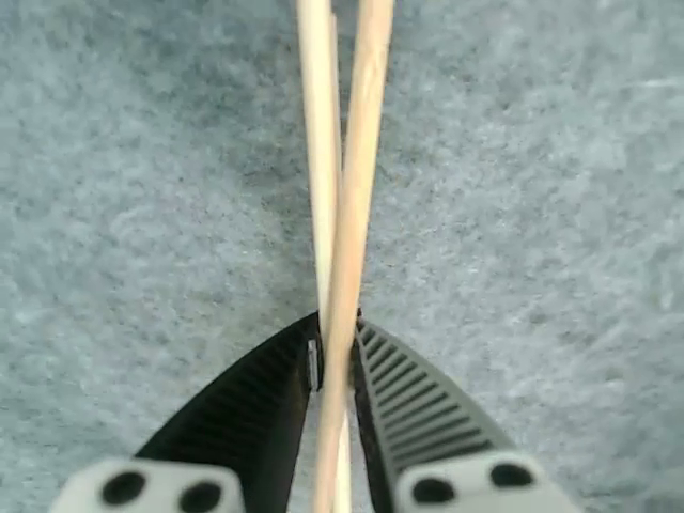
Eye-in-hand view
Operator: How far do you reckon the spot at (546, 460) is from the spot at (300, 140) (mm)? Reply in plain English.
Robot: The segment joining the spot at (546, 460) and the spot at (300, 140) has a length of 142 millimetres.
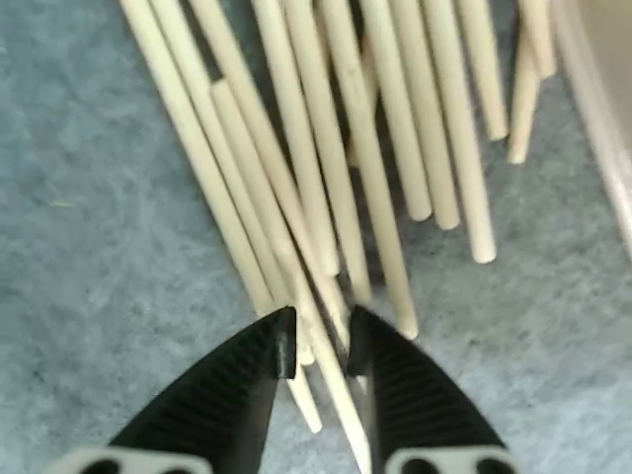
Operator: How far do you reckon the spot at (381, 144) is from the spot at (499, 39) (mm)? Reply in plain English.
Robot: The segment joining the spot at (381, 144) and the spot at (499, 39) has a length of 36 millimetres.
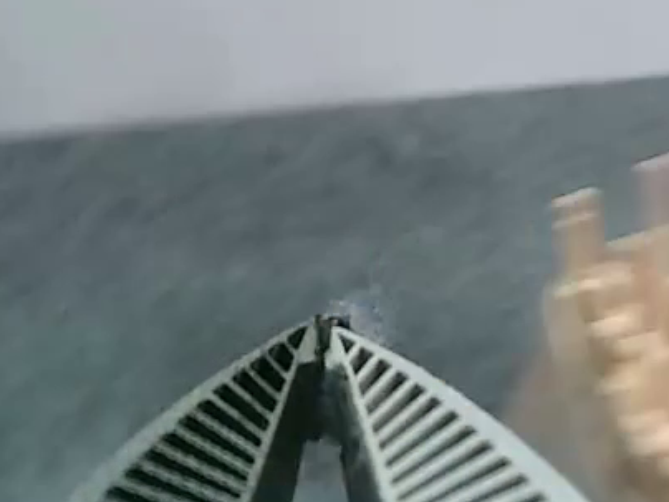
Operator: How far do you reckon the spot at (91, 459) is from the spot at (159, 398) (mm)? Reply in plain English.
Robot: The segment joining the spot at (91, 459) and the spot at (159, 398) has a length of 38 millimetres.
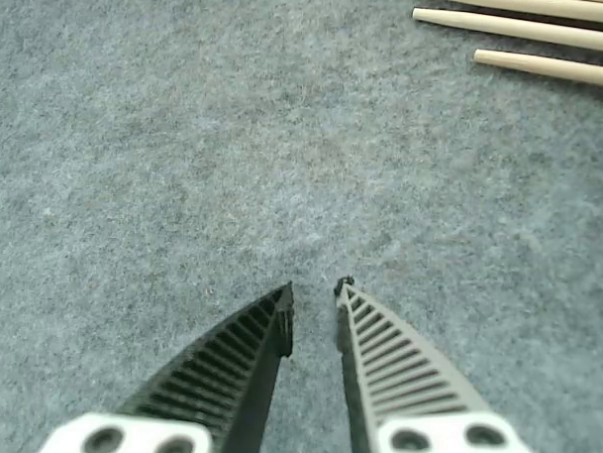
Operator: How far do you reckon the spot at (190, 48) is from the spot at (229, 290) (mm)? Reply in plain English.
Robot: The segment joining the spot at (190, 48) and the spot at (229, 290) has a length of 125 millimetres.
